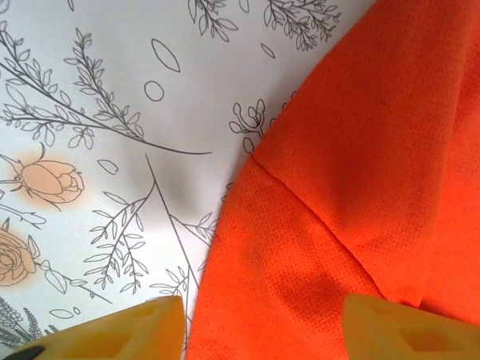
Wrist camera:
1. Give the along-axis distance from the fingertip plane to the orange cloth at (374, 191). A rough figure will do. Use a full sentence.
Along the gripper's pointing direction, the orange cloth at (374, 191) lies ahead of the fingertips by 3 cm.
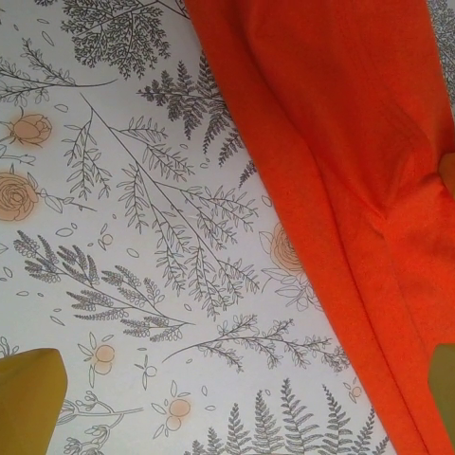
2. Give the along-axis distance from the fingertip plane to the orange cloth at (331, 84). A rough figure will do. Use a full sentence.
Along the gripper's pointing direction, the orange cloth at (331, 84) lies ahead of the fingertips by 19 cm.
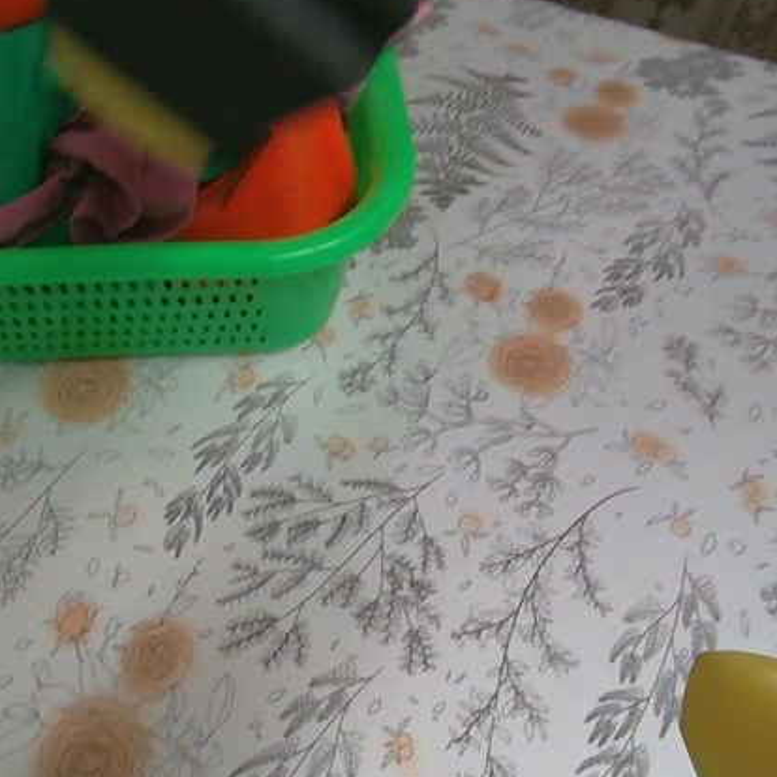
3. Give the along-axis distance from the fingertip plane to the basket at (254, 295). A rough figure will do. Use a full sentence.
Along the gripper's pointing direction, the basket at (254, 295) lies ahead of the fingertips by 24 cm.
